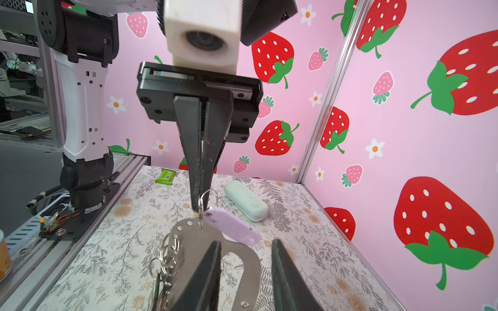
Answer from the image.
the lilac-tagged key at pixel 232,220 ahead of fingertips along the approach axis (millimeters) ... 30
